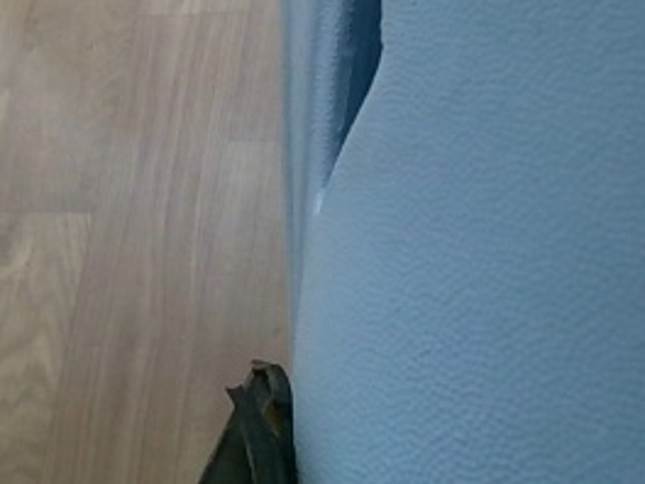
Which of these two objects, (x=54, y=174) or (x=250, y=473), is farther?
(x=54, y=174)

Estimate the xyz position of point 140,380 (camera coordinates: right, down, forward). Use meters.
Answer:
(-0.123, 0.093, 0.654)

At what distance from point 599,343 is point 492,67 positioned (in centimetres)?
2.1

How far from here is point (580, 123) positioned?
6.9 cm

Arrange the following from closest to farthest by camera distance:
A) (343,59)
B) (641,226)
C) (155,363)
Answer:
(641,226)
(343,59)
(155,363)

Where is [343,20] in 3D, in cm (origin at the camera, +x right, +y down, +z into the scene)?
(0.2, -2.1, 9.1)

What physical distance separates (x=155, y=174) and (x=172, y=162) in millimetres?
15

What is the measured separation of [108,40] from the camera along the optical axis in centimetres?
76.5

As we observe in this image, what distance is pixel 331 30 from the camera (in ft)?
0.30

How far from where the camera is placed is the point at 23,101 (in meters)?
0.76

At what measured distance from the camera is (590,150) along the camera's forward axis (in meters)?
0.07

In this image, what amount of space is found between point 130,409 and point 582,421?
1.993 ft

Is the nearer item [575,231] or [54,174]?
[575,231]

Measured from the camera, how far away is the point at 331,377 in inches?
3.06

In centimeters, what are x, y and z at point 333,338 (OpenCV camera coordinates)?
(0.1, 0.8, 8.0)

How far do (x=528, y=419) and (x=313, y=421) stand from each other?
19 millimetres

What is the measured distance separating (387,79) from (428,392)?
0.083 ft

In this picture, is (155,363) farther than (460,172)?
Yes

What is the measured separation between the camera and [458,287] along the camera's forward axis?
2.80 inches

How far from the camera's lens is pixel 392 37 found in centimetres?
8.0

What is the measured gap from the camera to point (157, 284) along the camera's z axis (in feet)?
2.22

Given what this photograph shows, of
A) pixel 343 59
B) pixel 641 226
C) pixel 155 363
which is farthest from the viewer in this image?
pixel 155 363

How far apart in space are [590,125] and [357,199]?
0.02 m
